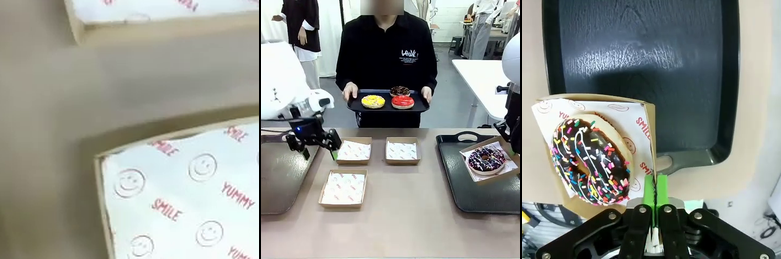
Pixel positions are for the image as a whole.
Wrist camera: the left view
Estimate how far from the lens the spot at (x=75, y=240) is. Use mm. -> 255
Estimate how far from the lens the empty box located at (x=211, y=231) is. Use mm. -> 269
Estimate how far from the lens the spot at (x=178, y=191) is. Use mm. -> 260
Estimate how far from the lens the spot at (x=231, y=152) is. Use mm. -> 261
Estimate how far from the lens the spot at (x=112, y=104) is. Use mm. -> 246
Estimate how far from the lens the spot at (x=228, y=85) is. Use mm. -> 255
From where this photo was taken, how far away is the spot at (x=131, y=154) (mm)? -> 251
